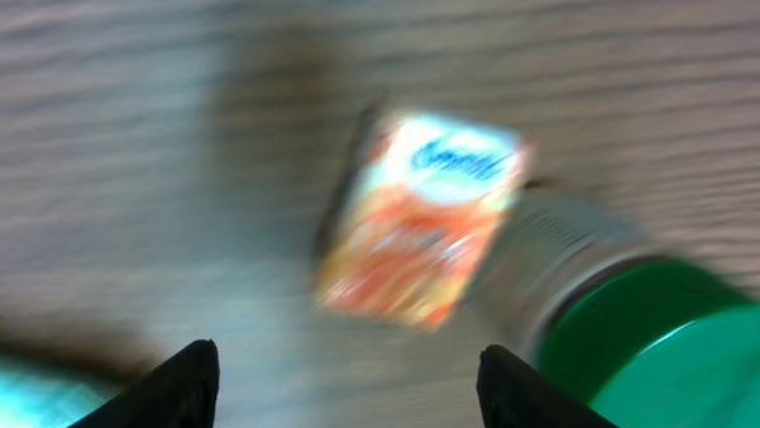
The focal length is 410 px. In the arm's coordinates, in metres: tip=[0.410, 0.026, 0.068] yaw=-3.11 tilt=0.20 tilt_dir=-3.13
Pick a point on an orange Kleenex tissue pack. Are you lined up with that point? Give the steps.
Orange Kleenex tissue pack: pixel (426, 194)
Where the gripper would land: (321, 252)
Offset right in the image ≈ 0.033 m
Offset up in the image ≈ 0.022 m
Image right, in the arm's axes = (cos(yaw), sin(yaw)) = (cos(-3.11), sin(-3.11)) = (-1.000, -0.032)
Image up, in the arm's axes = (-sin(yaw), cos(yaw)) = (0.032, -1.000)
Move = offset right × image right + offset up × image up = 0.033 × (-1.000, -0.032) + 0.022 × (0.032, -1.000) = (-0.032, -0.023) m
New position = tip + move = (0.410, 0.026) + (-0.032, -0.023) = (0.378, 0.003) m
Length of the move = √((-0.032)² + (-0.023)²) = 0.039 m
Lined up (within 0.02 m)? 0.039 ≥ 0.02, so no
